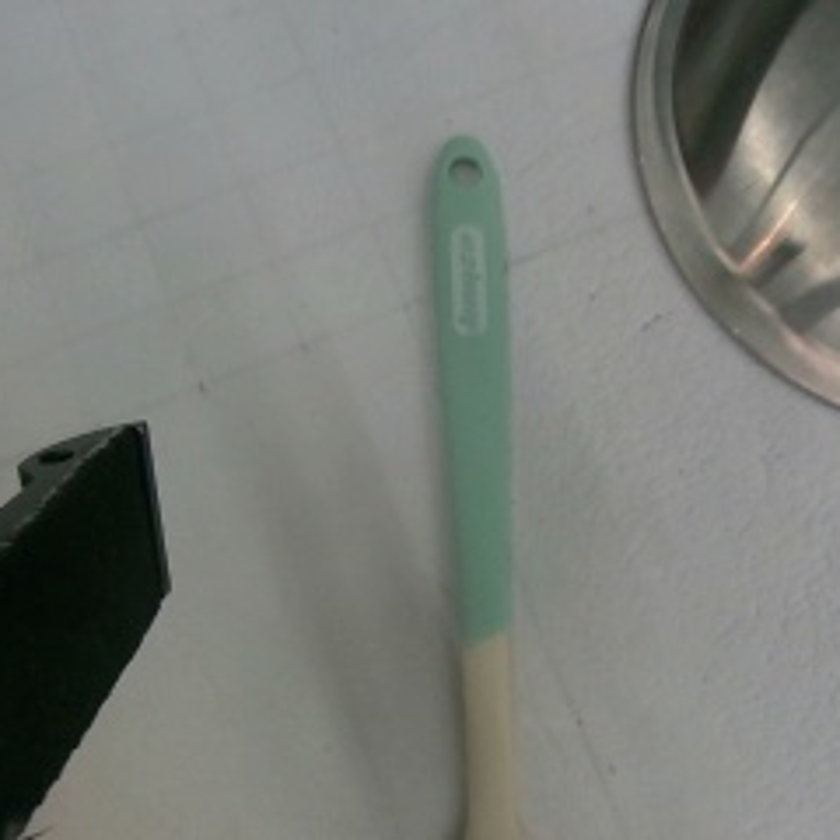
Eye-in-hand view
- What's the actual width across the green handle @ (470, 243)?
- around 15 millimetres
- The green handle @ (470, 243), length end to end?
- around 109 millimetres
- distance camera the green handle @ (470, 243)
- around 169 millimetres
